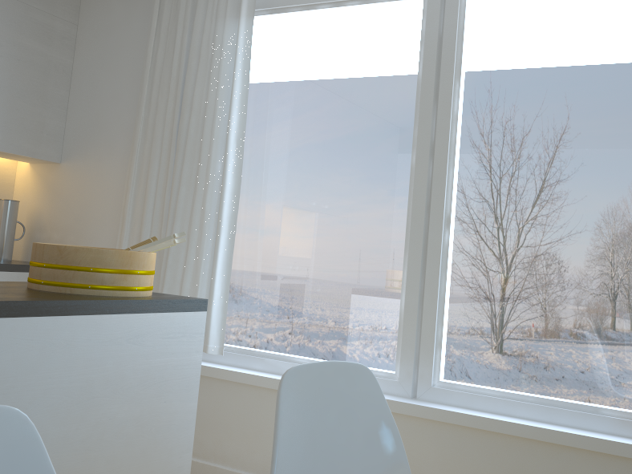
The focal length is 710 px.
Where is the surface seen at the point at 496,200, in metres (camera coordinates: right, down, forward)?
(0.78, -0.16, 3.04)

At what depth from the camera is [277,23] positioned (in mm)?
3674

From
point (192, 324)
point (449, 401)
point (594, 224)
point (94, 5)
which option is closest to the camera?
point (192, 324)

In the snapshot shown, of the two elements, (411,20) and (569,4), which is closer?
(569,4)

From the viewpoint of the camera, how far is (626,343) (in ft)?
9.01

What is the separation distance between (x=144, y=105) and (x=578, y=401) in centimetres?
263

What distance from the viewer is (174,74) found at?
3784mm

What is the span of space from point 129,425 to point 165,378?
0.59 ft

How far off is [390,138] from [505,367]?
1.15 metres

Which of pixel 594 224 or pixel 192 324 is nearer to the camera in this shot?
pixel 192 324

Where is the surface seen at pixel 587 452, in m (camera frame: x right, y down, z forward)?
(1.03, 0.81, 2.71)

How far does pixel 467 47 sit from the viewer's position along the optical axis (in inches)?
124

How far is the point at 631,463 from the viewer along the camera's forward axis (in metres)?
2.63

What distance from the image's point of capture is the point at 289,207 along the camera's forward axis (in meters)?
3.56

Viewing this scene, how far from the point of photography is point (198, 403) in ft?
11.9

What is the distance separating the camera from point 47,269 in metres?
2.12

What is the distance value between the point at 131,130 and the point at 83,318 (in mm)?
2289

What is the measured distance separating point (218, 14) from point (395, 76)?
103cm

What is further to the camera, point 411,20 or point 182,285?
point 182,285

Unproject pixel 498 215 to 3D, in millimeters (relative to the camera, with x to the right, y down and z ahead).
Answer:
(783, -93, 3028)

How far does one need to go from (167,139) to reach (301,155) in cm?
77

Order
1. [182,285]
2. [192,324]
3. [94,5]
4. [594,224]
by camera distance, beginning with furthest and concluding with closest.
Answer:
[94,5] → [182,285] → [594,224] → [192,324]

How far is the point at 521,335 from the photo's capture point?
2948 mm
